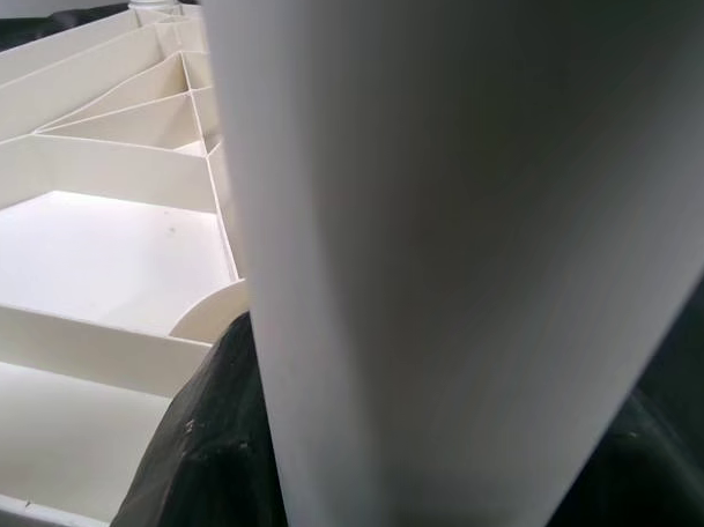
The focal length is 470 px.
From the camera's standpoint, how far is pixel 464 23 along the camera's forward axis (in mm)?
39

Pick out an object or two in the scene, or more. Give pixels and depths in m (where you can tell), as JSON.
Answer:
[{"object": "thick white table leg", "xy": [442, 252], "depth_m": 0.049}, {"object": "tabletop", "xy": [106, 240]}]

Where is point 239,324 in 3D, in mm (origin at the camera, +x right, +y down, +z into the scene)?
(-18, 10, 74)

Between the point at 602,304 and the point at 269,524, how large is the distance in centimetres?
4.9

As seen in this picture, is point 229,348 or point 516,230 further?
point 229,348

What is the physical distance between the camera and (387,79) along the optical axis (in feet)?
0.139

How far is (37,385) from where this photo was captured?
0.186m

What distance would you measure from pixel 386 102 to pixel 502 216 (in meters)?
0.016

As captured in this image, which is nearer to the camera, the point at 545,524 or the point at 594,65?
the point at 594,65

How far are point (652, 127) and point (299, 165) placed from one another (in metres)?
0.034

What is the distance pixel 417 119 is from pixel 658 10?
0.021 meters

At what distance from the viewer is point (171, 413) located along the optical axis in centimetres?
6.4

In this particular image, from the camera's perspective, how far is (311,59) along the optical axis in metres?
0.044

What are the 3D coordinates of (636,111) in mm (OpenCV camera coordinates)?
(26, -14, 42)

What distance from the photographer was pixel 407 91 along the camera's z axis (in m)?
0.043

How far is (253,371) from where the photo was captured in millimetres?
65

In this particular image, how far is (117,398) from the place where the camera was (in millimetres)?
183
